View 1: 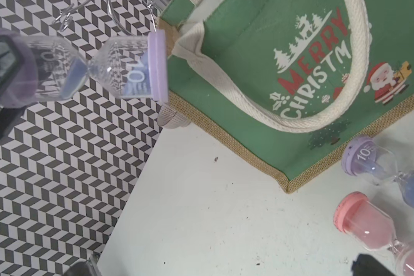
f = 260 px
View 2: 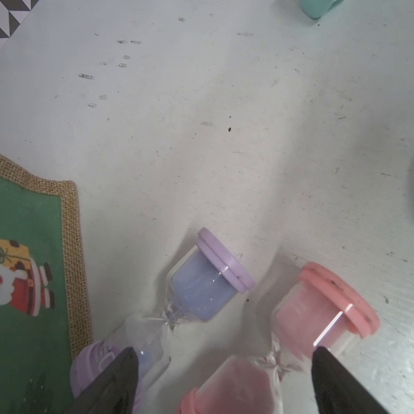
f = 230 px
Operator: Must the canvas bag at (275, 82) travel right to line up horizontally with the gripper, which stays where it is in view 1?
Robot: no
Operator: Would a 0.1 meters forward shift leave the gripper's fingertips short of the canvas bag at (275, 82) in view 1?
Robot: yes
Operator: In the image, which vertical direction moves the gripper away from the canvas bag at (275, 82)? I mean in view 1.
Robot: down
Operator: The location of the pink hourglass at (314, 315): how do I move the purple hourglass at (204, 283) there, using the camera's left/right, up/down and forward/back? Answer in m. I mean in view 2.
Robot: 0.055 meters right, then 0.011 meters down, then 0.012 meters back
